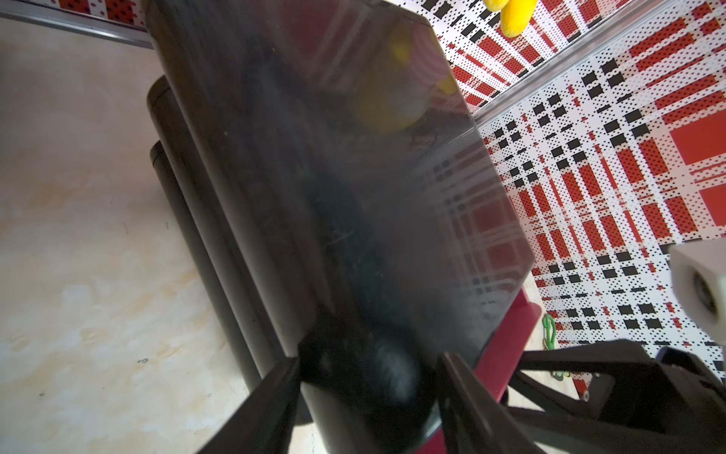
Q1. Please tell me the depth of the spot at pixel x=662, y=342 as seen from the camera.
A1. approximately 20.7 in

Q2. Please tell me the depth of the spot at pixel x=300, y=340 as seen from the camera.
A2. approximately 3.2 in

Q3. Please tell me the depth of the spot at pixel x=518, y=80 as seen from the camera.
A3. approximately 23.7 in

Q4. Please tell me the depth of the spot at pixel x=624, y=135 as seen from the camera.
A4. approximately 20.4 in

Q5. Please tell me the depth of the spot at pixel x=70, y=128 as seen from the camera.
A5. approximately 7.6 in

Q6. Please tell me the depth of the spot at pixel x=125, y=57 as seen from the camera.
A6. approximately 9.1 in

